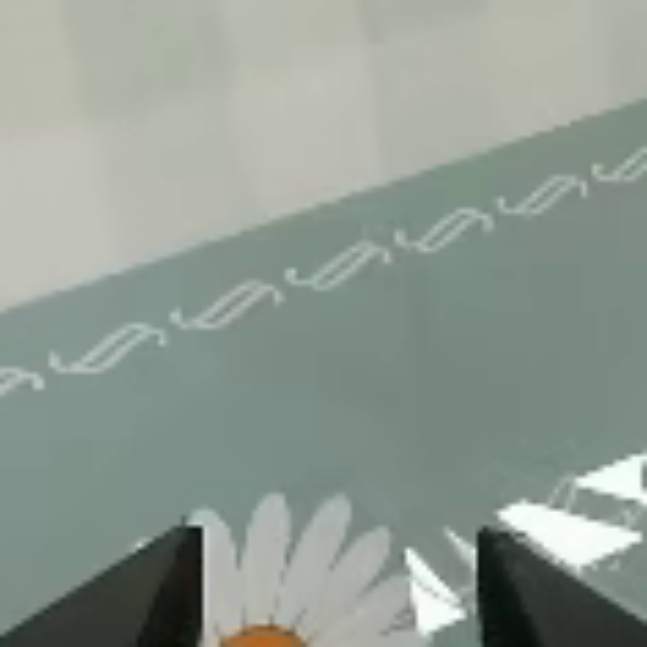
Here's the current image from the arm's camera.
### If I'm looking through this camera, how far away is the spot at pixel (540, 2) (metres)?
0.374

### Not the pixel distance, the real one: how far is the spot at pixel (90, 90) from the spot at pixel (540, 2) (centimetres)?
13.1

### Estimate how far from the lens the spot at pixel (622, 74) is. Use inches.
15.4

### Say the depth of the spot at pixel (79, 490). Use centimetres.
35.1

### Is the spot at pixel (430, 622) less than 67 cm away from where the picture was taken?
yes

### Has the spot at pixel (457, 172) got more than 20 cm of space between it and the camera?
yes

